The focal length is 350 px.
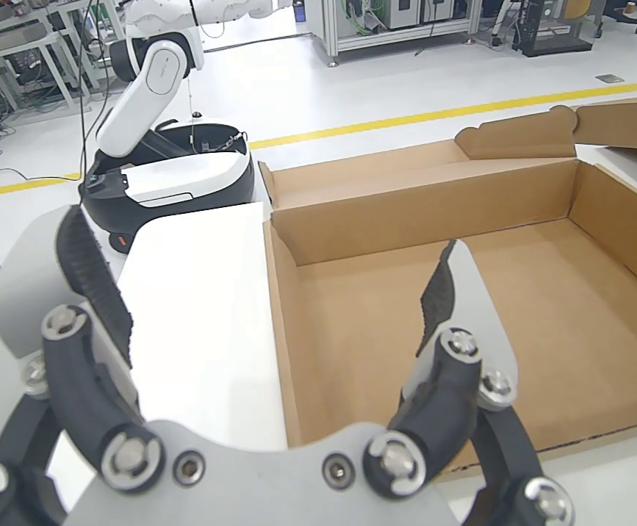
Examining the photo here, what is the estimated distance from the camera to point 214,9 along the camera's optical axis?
861 millimetres

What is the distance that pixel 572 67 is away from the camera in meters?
2.365

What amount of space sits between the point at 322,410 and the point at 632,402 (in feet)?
0.697

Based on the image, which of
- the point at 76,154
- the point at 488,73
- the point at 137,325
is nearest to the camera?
the point at 137,325

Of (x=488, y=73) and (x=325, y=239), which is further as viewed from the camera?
(x=488, y=73)

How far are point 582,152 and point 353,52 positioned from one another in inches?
114.24

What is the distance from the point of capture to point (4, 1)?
2995 mm

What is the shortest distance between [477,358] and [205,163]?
1.386 meters

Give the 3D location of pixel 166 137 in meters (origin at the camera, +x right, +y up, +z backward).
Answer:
(-0.689, 0.573, -1.475)

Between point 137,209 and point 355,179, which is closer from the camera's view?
point 355,179

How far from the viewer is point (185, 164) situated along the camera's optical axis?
1.312 metres

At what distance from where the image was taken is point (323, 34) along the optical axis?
2.716 metres

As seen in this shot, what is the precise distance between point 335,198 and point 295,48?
11.189 feet

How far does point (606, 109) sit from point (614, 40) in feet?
10.659

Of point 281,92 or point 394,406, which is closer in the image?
point 394,406

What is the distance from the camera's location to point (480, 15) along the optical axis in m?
2.754

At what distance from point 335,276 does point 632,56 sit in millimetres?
3325

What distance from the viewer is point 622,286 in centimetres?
33.3

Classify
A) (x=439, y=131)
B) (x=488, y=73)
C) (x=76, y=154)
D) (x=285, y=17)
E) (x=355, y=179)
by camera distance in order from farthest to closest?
(x=285, y=17) → (x=488, y=73) → (x=76, y=154) → (x=439, y=131) → (x=355, y=179)

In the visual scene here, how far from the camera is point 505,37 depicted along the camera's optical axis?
2.810m

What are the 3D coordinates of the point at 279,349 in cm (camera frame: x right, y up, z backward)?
(-2.6, -5.6, -23.5)

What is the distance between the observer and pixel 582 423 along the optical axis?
25.9cm

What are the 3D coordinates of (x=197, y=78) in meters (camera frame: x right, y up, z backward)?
(-1.074, 1.661, -2.879)
